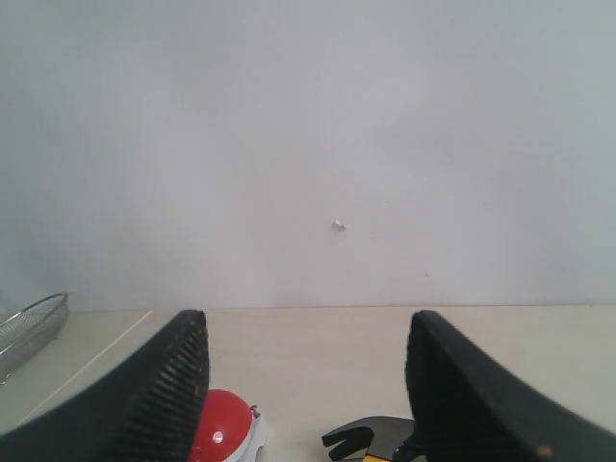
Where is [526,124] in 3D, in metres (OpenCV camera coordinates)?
(0.195, -0.076, 0.423)

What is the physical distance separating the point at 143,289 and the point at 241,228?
0.712 ft

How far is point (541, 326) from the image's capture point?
447mm

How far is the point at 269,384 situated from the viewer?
506 mm

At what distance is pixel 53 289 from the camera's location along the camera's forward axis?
774 millimetres

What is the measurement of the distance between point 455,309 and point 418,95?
23.6cm

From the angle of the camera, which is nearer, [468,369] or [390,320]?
[468,369]

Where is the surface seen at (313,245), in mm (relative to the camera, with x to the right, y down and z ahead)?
(8, 42, 564)

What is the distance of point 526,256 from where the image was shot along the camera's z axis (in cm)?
48.0

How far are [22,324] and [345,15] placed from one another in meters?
0.617

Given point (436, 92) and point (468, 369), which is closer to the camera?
point (468, 369)

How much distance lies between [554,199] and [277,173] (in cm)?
28.0

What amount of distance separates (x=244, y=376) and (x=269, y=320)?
0.326ft

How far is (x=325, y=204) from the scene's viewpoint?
1.746 feet

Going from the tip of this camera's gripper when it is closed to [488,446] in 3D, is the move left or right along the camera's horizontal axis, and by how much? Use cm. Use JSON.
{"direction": "right", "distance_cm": 2.7}

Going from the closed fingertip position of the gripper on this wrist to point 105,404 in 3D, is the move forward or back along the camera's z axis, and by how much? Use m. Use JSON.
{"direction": "back", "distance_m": 0.045}

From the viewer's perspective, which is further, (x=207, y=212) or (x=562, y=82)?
(x=207, y=212)

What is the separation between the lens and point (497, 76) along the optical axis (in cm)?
41.3

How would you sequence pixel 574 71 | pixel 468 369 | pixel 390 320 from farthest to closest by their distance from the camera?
1. pixel 390 320
2. pixel 574 71
3. pixel 468 369

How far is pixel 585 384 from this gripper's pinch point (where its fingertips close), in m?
0.343

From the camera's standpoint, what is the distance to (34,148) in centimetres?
64.2

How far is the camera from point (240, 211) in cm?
57.6

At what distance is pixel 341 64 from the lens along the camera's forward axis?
45.4 cm

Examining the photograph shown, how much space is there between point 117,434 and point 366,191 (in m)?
0.454

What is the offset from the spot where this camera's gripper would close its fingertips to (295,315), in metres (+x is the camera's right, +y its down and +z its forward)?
(-0.017, 0.101, 0.490)

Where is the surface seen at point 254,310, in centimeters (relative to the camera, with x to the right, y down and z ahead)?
(-7.1, 13.7, 65.0)

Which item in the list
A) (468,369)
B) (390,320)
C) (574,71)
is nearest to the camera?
(468,369)
